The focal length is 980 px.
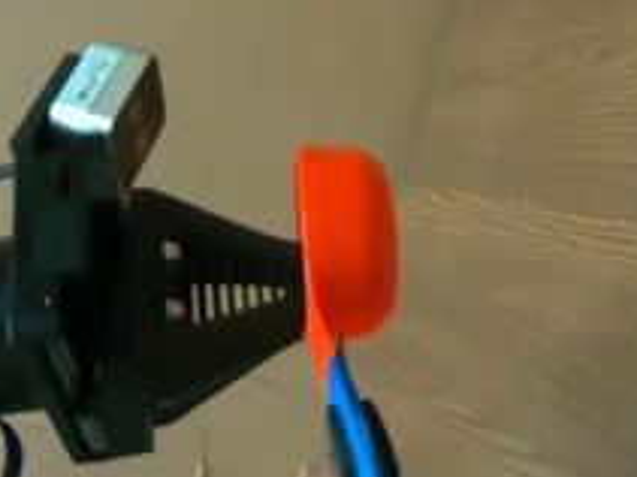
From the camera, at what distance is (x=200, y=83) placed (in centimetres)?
90.4

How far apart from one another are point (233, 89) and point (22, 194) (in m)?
0.62

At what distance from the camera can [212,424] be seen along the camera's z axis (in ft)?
3.05

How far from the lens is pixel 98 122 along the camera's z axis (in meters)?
0.34

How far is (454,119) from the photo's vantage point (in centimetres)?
90.0

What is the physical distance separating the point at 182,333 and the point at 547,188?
46.0 centimetres

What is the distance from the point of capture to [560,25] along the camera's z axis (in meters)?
0.76

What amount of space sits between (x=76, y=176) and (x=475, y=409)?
1.601ft

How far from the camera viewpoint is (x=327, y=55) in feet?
3.06

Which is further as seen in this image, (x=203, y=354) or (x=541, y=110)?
(x=541, y=110)

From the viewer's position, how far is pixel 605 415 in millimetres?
587

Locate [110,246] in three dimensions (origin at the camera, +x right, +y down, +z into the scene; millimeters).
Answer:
(-62, 2, 314)

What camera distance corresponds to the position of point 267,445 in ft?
3.11

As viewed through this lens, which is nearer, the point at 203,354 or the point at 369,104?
the point at 203,354

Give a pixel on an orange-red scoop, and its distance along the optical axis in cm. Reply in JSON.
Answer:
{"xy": [345, 252], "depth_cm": 28.9}

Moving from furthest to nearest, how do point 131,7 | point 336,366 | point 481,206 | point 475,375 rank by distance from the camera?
1. point 131,7
2. point 481,206
3. point 475,375
4. point 336,366

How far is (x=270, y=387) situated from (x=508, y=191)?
31.2 cm

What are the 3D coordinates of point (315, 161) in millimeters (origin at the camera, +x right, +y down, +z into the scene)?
(0, -24, 302)
